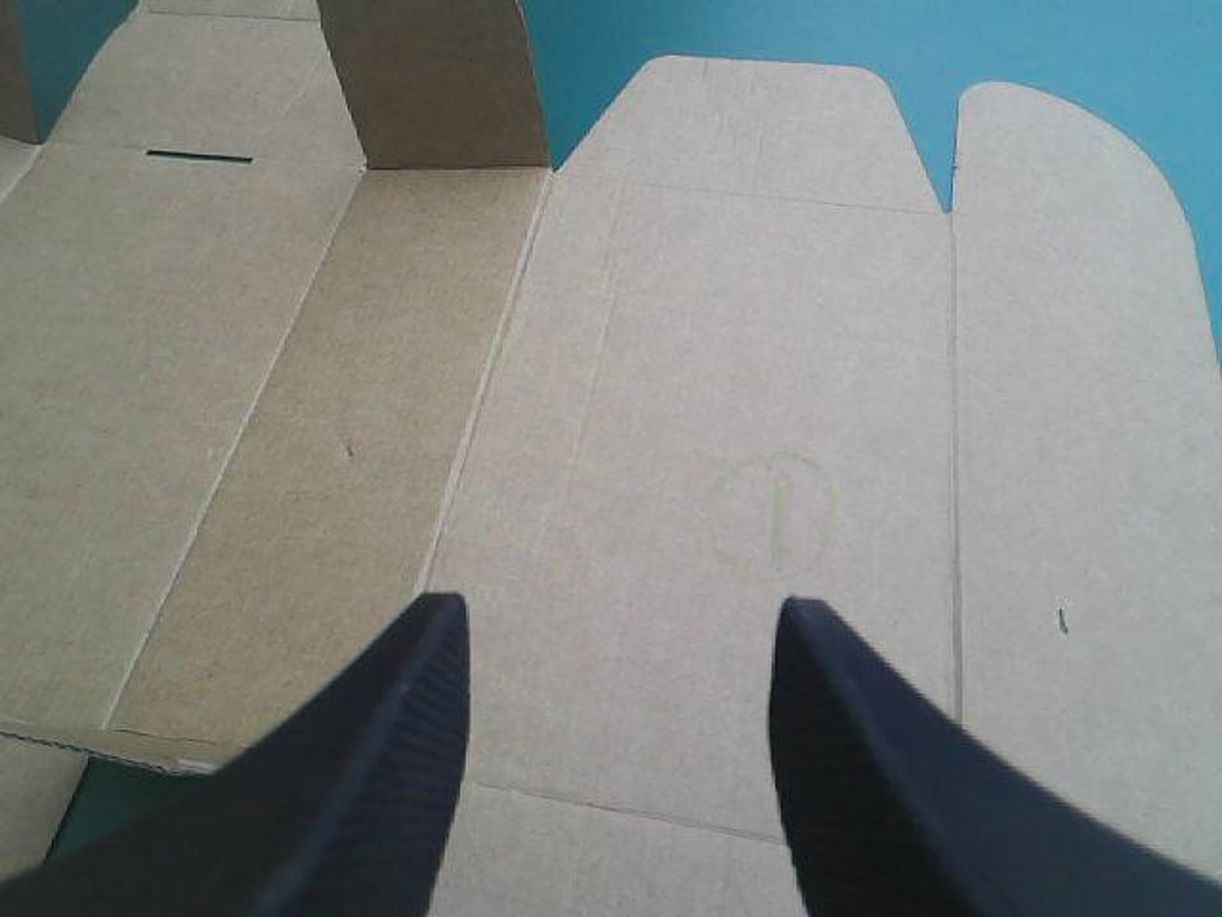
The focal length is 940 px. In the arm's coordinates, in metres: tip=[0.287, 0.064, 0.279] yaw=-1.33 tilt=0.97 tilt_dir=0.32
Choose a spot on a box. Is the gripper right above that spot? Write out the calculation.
Box: pixel (764, 383)
Spot straight below the gripper: (681, 895)
Offset right in the picture: about 0.040 m
Offset up in the picture: about 0.188 m
Picture right, in the arm's axes = (cos(yaw), sin(yaw)) = (cos(-1.33), sin(-1.33)) = (0.238, -0.971)
Picture up, in the arm's axes = (-sin(yaw), cos(yaw)) = (0.971, 0.238)
Move = offset right * picture right + offset up * picture up = 0.040 * (0.238, -0.971) + 0.188 * (0.971, 0.238) = (0.192, 0.006) m
Goal = tip + move = (0.287, 0.064) + (0.192, 0.006) = (0.479, 0.070) m
Distance to move = sqrt(0.192^2 + 0.006^2) = 0.192 m
Lined up (within 0.02 m)? 0.192 >= 0.02, so no
